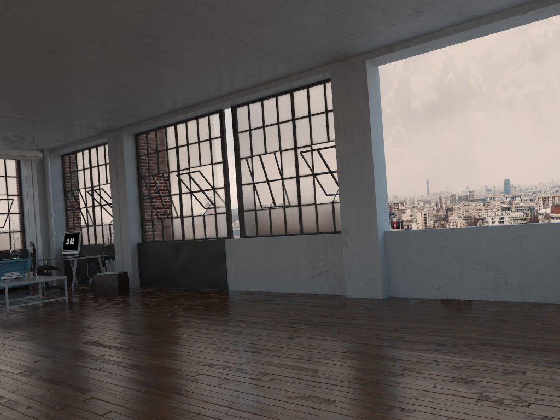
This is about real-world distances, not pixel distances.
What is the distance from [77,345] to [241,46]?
3856 mm

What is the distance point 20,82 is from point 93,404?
521 centimetres

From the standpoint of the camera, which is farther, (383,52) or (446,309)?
(383,52)

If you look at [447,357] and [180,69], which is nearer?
[447,357]

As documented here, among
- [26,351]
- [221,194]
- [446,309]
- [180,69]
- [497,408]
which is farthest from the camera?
[221,194]

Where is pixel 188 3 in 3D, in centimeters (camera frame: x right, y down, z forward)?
(-88, -212, 466)

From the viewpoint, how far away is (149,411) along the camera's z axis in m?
2.94

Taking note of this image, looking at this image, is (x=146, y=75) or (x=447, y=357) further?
(x=146, y=75)

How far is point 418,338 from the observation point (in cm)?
421

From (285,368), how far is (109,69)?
15.5 ft

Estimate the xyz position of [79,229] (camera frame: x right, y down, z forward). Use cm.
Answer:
(-483, 14, 1167)

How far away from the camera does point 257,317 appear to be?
573 cm

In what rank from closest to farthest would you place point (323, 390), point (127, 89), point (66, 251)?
point (323, 390) < point (127, 89) < point (66, 251)

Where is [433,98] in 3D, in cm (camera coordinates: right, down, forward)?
(1040, -846, 3274)

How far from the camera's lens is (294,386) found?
320 cm

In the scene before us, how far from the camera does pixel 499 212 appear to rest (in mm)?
29127

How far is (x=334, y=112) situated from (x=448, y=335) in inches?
143

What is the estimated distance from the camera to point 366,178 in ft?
21.3

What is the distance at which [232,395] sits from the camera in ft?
10.3

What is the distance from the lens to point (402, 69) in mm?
34812

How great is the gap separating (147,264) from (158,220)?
910 millimetres

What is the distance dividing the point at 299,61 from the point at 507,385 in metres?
4.94

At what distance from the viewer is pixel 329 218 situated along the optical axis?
23.8ft
